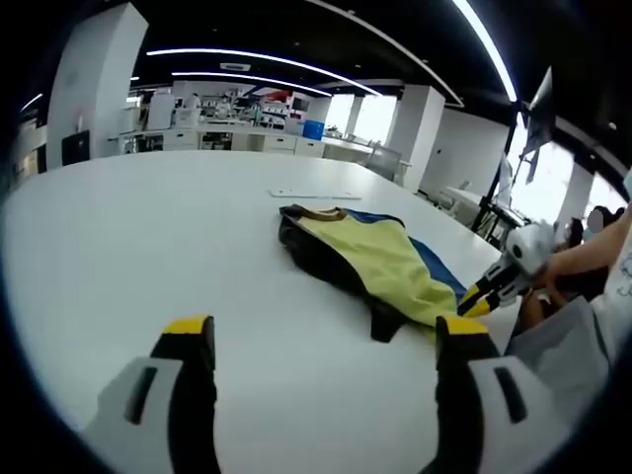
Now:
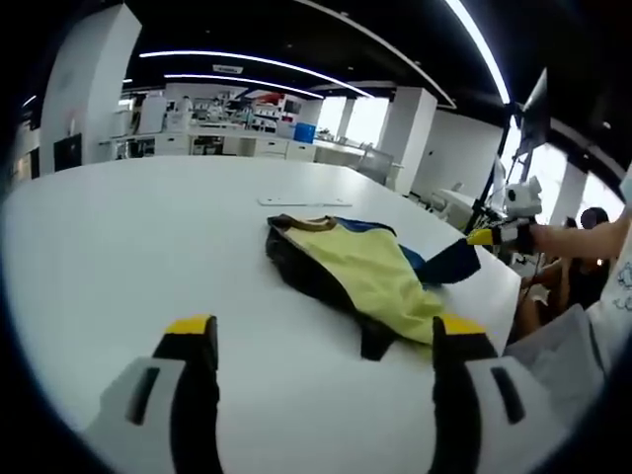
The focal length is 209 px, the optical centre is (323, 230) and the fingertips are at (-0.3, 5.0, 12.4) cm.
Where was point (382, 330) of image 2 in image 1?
[391, 312]
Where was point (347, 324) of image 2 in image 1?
[357, 306]
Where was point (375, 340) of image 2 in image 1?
[386, 322]
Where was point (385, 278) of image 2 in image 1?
[394, 265]
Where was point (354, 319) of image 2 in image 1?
[364, 301]
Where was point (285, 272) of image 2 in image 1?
[298, 257]
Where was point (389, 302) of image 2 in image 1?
[398, 286]
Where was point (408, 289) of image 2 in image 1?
[416, 275]
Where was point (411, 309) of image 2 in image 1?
[419, 293]
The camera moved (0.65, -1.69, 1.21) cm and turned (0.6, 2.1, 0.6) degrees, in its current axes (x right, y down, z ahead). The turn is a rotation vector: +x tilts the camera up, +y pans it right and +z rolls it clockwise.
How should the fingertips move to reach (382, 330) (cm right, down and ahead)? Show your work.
In image 1: (391, 312)
Lens distortion: too large to triangulate
Estimated depth ≈ 23.2 cm
Right of the camera ≈ 7.4 cm
Down from the camera ≈ 12.4 cm
From the fingertips = (right, down, depth) − fingertips = (7.4, 12.4, 23.2) − (-0.3, 5.0, 12.4) = (7.7, 7.4, 10.8) cm
Is that point where the fingertips would close? no
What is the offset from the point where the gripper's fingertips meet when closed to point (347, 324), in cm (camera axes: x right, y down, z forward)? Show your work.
In image 1: (357, 306)
Lens distortion: too large to triangulate
Estimated depth ≈ 24.8 cm
Right of the camera ≈ 3.0 cm
Down from the camera ≈ 12.0 cm
From the fingertips = (right, down, depth) − fingertips = (3.0, 12.0, 24.8) − (-0.3, 5.0, 12.4) = (3.3, 7.0, 12.4) cm
Is that point where the fingertips would close? no
